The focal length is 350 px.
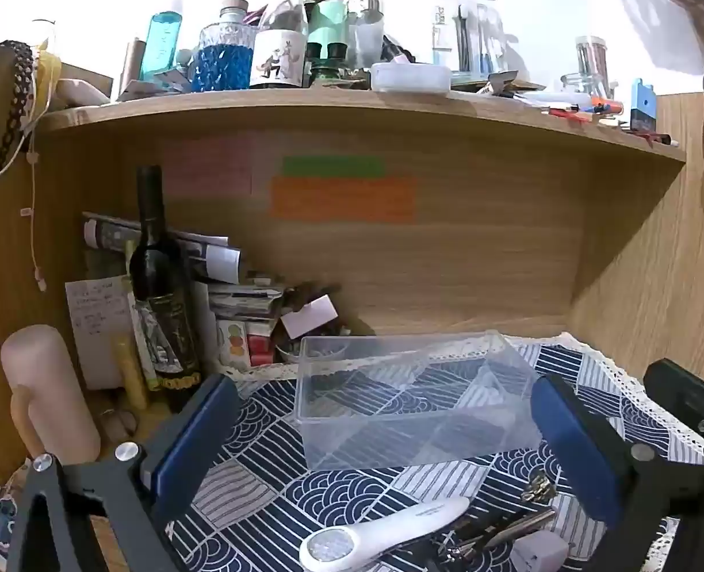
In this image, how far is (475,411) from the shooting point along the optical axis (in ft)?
0.961

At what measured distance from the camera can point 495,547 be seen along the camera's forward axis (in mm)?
214

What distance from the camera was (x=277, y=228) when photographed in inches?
19.61

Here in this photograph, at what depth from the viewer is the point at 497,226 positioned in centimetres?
51.3

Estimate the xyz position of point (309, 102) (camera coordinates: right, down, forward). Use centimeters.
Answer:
(-3.7, -14.6, 25.4)

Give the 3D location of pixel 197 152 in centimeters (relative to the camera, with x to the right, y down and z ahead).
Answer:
(-22.8, -19.1, 45.2)

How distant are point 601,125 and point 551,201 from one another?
0.818 ft

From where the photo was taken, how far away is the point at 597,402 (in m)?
0.377

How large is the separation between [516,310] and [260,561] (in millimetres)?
534

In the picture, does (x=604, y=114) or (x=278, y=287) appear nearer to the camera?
(x=604, y=114)

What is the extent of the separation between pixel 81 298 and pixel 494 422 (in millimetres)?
476

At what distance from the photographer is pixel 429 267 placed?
531mm

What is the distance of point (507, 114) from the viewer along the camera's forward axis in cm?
26.0

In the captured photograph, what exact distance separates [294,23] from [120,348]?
0.400 meters

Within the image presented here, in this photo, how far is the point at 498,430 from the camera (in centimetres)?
30.8

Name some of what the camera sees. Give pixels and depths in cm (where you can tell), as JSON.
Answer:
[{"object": "small pale plug block", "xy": [538, 557], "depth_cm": 17.3}, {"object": "shelf", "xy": [362, 106], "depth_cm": 25.8}, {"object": "blue patterned cloth", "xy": [247, 486], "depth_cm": 28.5}, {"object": "clear plastic box", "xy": [414, 399]}, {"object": "dark wine bottle", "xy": [161, 296], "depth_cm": 32.3}, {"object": "pale pink cylinder", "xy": [49, 394]}]

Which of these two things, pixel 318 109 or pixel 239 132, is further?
pixel 239 132

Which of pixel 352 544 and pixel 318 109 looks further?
pixel 318 109
